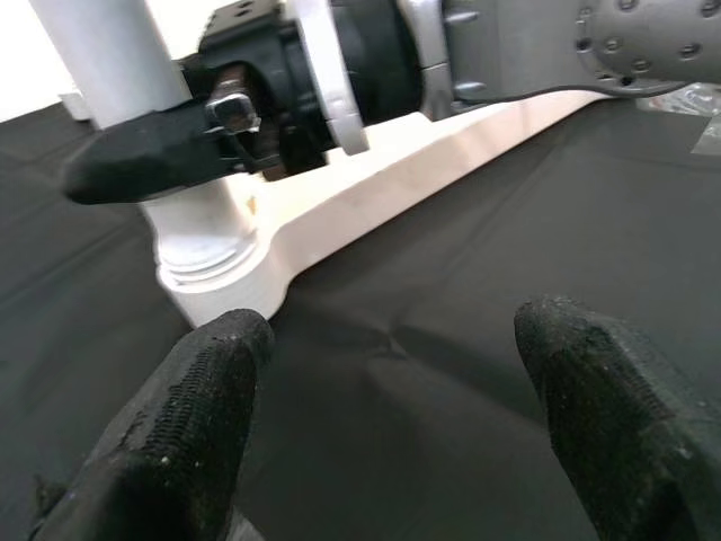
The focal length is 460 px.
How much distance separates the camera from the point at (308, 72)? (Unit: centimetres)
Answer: 14.5 centimetres
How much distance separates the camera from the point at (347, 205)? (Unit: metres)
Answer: 0.273 metres
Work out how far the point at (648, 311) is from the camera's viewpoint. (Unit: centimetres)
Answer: 20.7 centimetres
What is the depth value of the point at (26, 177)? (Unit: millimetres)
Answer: 459 millimetres
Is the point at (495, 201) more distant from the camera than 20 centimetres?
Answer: Yes
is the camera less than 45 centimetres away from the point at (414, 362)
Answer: Yes
